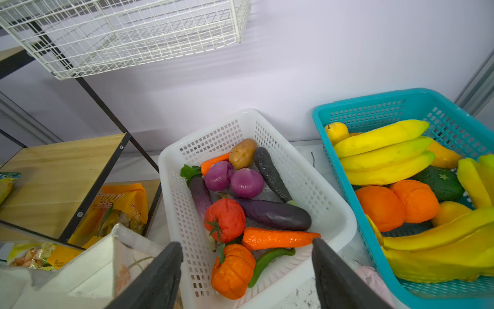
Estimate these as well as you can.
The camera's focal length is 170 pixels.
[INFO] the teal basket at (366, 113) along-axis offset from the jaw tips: 335 millimeters.
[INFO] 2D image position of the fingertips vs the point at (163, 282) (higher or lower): Higher.
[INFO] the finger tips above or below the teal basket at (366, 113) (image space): Below.
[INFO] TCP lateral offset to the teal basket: 292 millimeters to the right.
